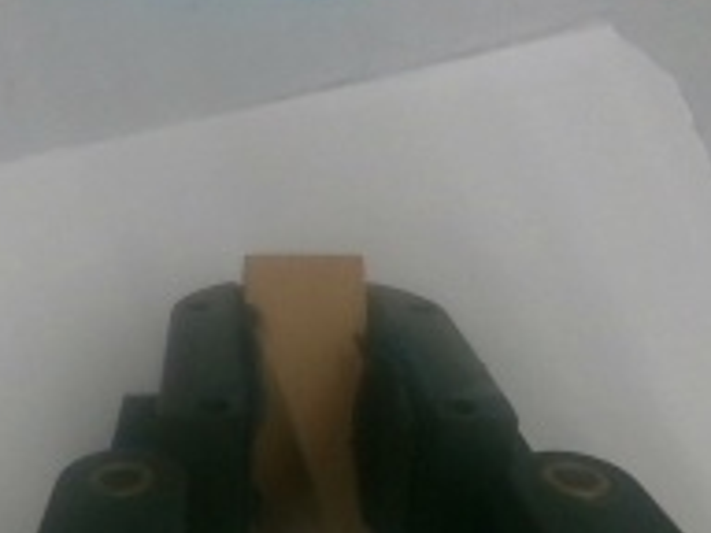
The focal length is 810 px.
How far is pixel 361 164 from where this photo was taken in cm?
13.4

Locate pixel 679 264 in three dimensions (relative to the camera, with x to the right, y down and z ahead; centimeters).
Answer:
(5.2, 0.0, 14.1)

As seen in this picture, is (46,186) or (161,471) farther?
(46,186)

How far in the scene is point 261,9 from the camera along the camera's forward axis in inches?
5.62

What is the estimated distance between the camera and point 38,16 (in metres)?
0.132

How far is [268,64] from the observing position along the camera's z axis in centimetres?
13.8

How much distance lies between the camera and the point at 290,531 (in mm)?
90

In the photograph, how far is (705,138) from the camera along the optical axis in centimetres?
15.4

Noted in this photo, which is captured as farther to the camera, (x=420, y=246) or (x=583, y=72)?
(x=583, y=72)

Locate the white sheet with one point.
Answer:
(12, 312)

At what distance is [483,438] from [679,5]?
0.391 ft

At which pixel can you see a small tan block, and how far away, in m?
(305, 375), 0.096 m

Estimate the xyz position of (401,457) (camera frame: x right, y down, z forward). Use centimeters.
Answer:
(0.4, 1.9, 8.1)

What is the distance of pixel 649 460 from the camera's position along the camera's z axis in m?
0.125

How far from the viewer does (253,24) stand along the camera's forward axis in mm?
141

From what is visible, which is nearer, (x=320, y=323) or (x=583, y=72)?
(x=320, y=323)

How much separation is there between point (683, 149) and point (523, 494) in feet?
0.320

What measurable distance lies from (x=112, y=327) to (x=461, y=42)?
0.263ft

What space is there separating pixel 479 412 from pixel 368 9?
9.1cm
